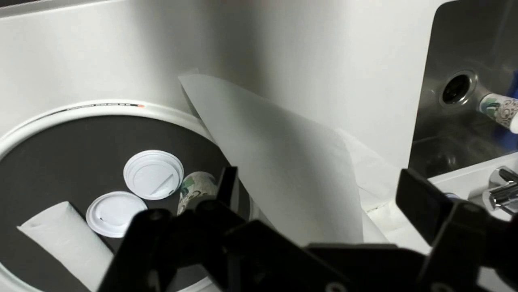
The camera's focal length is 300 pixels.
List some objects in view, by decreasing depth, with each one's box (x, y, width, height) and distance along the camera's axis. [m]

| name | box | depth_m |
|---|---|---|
| patterned paper cup | [478, 93, 40, 40] | 0.805 |
| metal sink | [409, 0, 109, 178] | 0.762 |
| white paper sheet | [336, 129, 65, 82] | 0.643 |
| white plastic lid | [86, 191, 61, 47] | 0.499 |
| white plastic lid | [123, 150, 61, 50] | 0.469 |
| patterned paper cup | [177, 172, 40, 43] | 0.462 |
| rolled white paper | [18, 202, 95, 90] | 0.446 |
| round black tray | [0, 116, 229, 176] | 0.444 |
| white paper sheet | [179, 75, 183, 170] | 0.393 |

